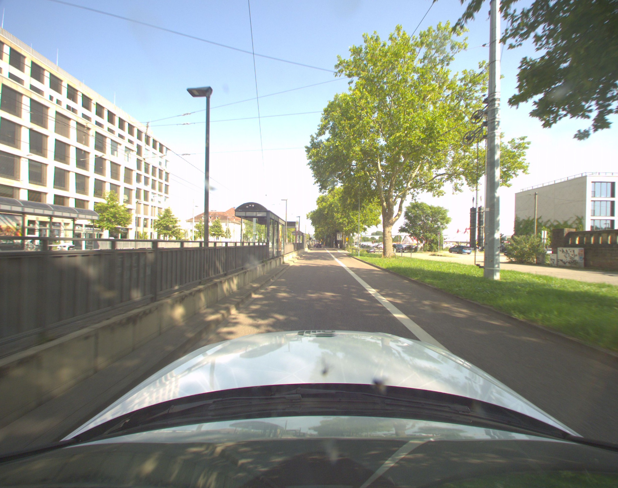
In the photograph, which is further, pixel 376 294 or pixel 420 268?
pixel 420 268

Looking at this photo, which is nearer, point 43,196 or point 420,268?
point 420,268

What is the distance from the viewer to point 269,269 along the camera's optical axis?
1139cm

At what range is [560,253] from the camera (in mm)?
14440

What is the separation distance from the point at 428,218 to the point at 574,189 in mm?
28789

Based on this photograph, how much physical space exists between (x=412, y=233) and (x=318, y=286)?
40.0 meters

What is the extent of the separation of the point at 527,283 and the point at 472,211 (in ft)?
10.8

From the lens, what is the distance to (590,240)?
13.5 metres

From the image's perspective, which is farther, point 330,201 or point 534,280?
point 330,201

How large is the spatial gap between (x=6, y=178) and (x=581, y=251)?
53.3 meters

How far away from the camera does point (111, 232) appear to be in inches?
1337

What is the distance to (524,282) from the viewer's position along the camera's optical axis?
299 inches

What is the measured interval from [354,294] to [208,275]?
3954 mm

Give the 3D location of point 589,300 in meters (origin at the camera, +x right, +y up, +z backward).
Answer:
(6.07, -1.26, -5.07)

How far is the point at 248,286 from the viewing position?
7.28 m

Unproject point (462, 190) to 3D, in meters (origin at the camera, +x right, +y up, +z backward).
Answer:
(15.02, 5.13, -23.23)

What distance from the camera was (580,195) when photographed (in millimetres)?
41792

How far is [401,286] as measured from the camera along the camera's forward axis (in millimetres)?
7792

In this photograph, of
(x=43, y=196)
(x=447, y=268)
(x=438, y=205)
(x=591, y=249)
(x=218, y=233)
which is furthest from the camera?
(x=218, y=233)

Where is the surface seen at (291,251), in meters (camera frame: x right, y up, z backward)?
(-2.07, -0.85, -21.84)

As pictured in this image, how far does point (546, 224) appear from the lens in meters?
47.8

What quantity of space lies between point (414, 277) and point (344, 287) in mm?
3143

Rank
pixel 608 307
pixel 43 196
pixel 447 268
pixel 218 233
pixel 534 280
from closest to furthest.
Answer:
pixel 608 307 < pixel 534 280 < pixel 447 268 < pixel 43 196 < pixel 218 233
